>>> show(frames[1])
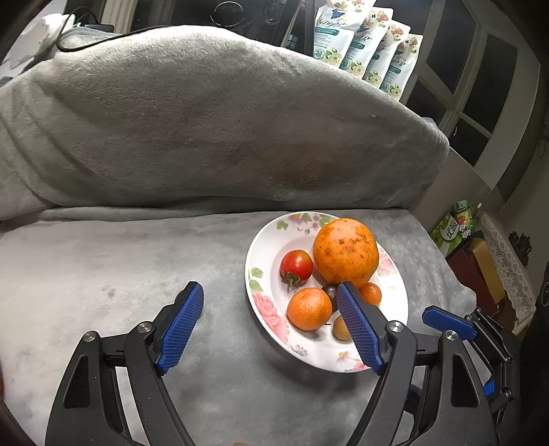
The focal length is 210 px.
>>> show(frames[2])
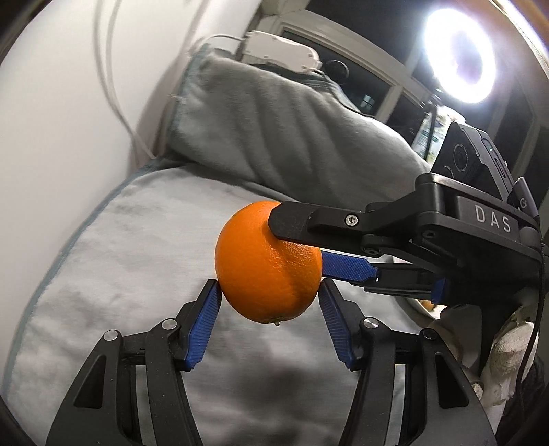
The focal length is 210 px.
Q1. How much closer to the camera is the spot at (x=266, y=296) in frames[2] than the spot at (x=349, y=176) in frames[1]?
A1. 18.3 cm.

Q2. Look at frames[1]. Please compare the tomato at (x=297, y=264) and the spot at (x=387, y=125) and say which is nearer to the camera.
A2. The tomato at (x=297, y=264).

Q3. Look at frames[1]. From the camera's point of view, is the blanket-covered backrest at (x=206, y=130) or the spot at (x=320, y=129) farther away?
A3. The spot at (x=320, y=129).

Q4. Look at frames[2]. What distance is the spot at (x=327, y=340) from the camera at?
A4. 18.9 cm.

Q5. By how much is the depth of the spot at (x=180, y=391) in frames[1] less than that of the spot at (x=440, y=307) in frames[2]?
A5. 17.2 cm.

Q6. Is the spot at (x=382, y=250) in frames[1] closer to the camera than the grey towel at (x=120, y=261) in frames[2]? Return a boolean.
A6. False

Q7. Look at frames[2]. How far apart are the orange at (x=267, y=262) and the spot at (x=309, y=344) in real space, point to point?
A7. 13.4 cm.

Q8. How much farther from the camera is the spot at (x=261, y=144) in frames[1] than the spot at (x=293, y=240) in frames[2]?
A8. 9.9 cm.

